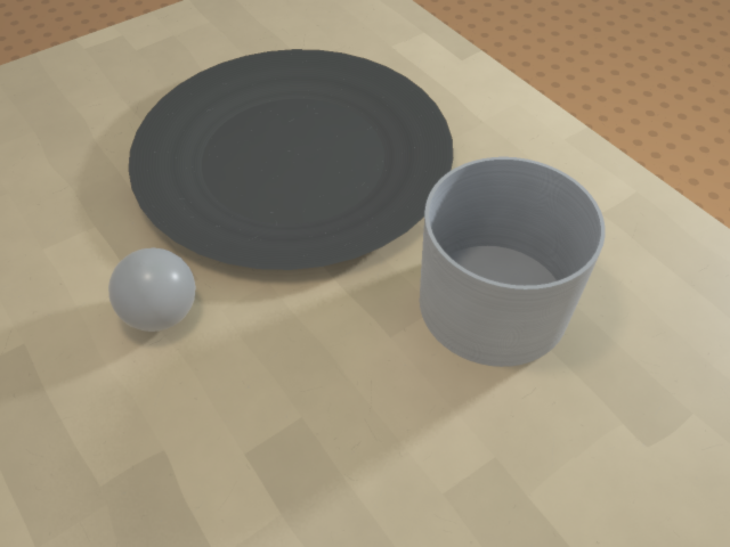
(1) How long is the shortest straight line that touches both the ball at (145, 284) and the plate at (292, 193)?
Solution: about 2 centimetres
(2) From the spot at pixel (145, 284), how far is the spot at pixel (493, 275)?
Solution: about 25 centimetres
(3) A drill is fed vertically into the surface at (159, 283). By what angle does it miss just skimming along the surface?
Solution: about 54°
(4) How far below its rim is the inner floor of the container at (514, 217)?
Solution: about 9 centimetres
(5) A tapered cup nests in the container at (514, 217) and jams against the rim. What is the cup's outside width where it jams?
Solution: about 11 centimetres
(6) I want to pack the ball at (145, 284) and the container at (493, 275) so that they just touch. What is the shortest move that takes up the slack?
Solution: about 15 centimetres
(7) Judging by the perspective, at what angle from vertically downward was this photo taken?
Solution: about 38°
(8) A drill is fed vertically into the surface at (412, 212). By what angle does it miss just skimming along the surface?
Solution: about 77°
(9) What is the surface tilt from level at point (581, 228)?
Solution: about 89°
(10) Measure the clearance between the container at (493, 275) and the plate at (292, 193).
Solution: about 3 centimetres
